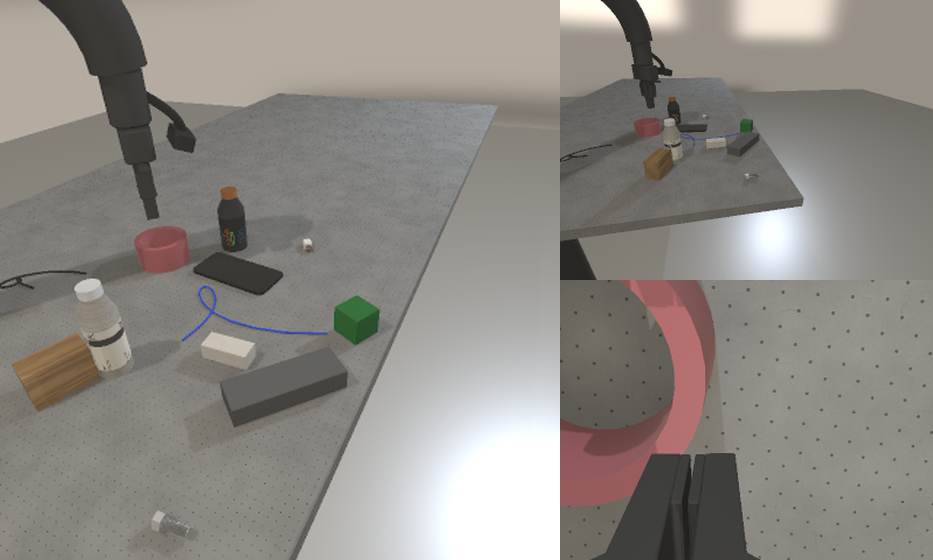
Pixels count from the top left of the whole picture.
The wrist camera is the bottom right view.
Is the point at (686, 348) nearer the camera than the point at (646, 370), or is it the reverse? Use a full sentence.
From the camera's viewpoint, the closer of the point at (686, 348) and the point at (646, 370) is the point at (686, 348).
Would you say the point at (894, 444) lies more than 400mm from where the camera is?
nope
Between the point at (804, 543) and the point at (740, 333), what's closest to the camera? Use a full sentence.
Checking the point at (804, 543) against the point at (740, 333), the one with less depth is the point at (740, 333).
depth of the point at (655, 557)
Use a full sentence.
The estimated depth of the point at (655, 557) from the camera is 88mm.
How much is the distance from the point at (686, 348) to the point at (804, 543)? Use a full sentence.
The point at (804, 543) lies at a distance from the point at (686, 348) of about 123mm.
